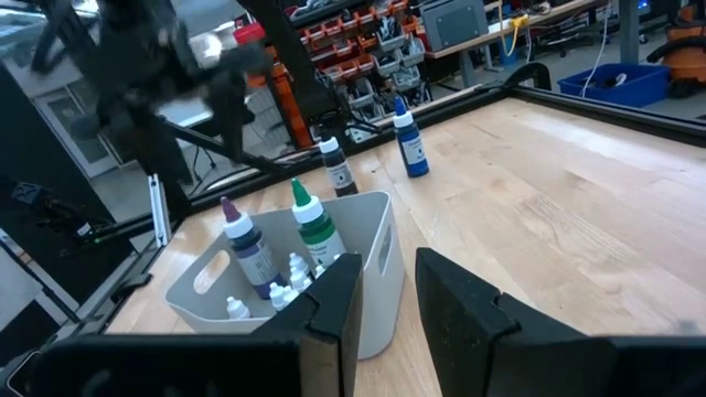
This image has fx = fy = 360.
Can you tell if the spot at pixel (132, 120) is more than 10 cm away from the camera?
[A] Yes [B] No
A

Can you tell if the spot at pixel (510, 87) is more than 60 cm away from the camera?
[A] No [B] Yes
B

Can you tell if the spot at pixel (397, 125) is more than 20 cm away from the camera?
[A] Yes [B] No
A

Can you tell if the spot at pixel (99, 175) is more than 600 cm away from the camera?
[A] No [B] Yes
A

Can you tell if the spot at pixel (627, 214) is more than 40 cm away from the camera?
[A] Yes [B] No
B

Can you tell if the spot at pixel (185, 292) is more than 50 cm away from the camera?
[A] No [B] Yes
A

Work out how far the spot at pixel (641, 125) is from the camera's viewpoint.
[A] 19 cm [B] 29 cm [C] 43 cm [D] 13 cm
C

